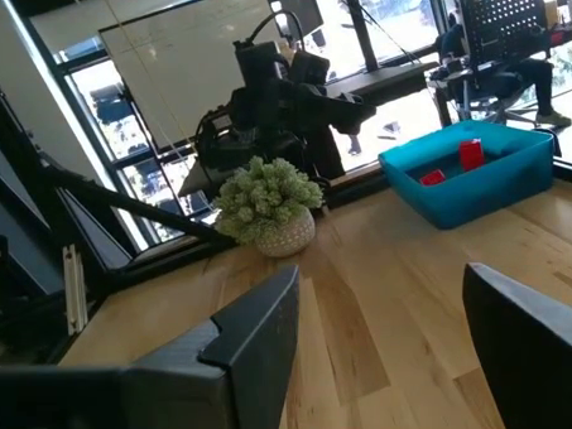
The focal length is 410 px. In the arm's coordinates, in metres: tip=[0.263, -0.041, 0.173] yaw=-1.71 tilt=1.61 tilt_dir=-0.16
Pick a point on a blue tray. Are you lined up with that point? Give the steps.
Blue tray: at (479, 191)
Where the gripper would land if lowered straight down: below the picture
Offset right in the picture ≈ 0.124 m
Offset up in the picture ≈ 0.400 m
Picture right, in the arm's axes = (cos(yaw), sin(yaw)) = (cos(-1.71), sin(-1.71)) = (-0.139, -0.990)
Picture up, in the arm's axes = (-sin(yaw), cos(yaw)) = (0.990, -0.139)
Move = offset right × picture right + offset up × picture up = 0.124 × (-0.139, -0.990) + 0.400 × (0.990, -0.139) = (0.379, -0.178) m
New position = tip + move = (0.263, -0.041) + (0.379, -0.178) = (0.642, -0.219) m
Length of the move = √(0.379² + (-0.178)²) = 0.419 m
Lined up (within 0.02 m)? 0.419 ≥ 0.02, so no
